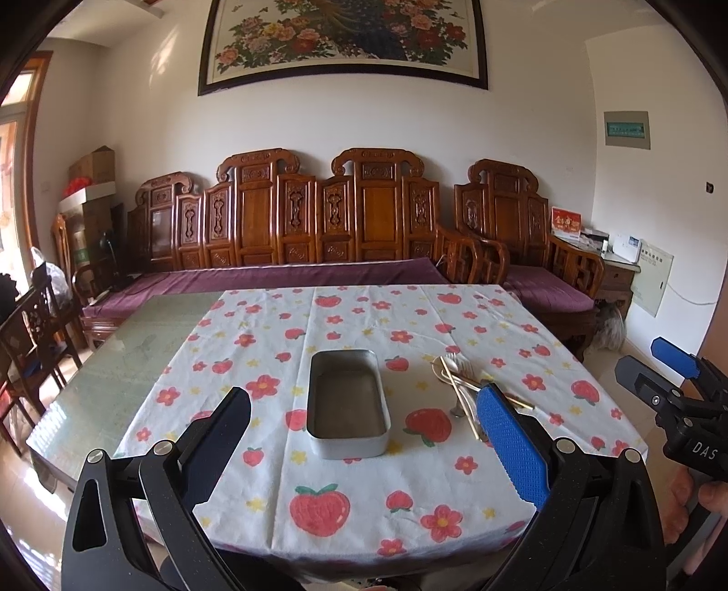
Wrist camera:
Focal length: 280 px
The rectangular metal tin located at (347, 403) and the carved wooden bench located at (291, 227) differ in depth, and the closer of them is the rectangular metal tin.
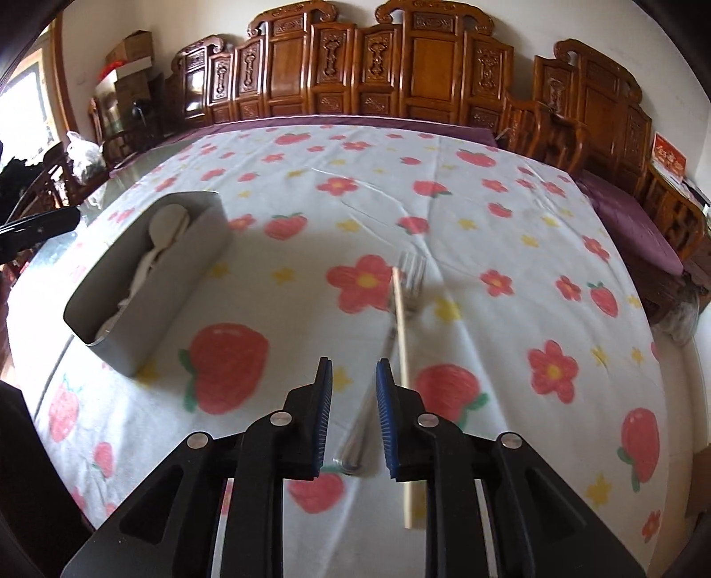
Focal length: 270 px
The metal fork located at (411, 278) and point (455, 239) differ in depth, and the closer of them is the metal fork located at (411, 278).
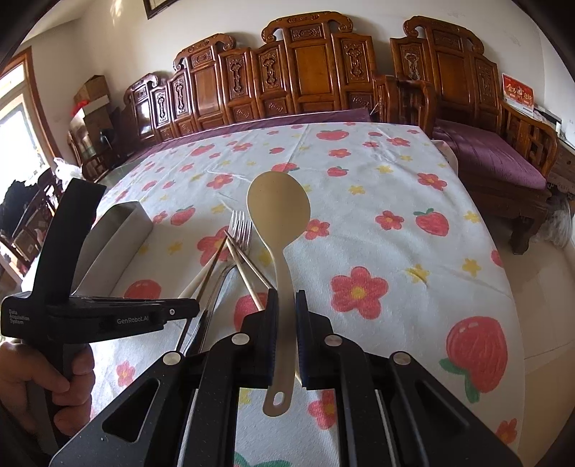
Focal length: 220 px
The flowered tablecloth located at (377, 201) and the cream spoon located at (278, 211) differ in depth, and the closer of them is the cream spoon.
